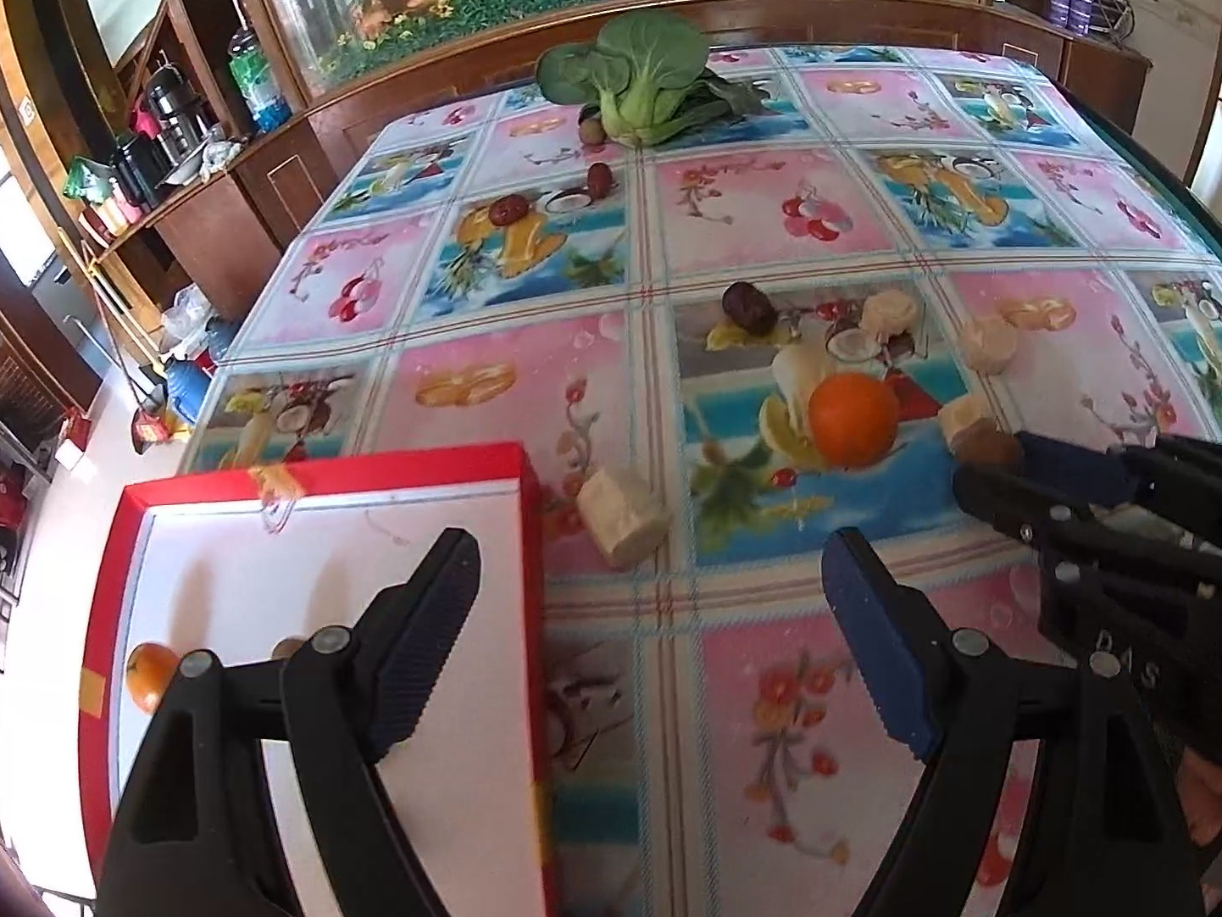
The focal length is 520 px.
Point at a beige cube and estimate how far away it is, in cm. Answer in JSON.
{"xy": [623, 519], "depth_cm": 16.1}
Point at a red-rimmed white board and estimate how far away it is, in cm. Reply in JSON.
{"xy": [468, 806], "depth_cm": 12.1}
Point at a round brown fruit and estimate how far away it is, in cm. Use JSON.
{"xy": [515, 206], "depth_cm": 31.4}
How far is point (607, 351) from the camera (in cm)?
23.6
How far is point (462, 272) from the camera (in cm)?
29.6
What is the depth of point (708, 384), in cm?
21.7
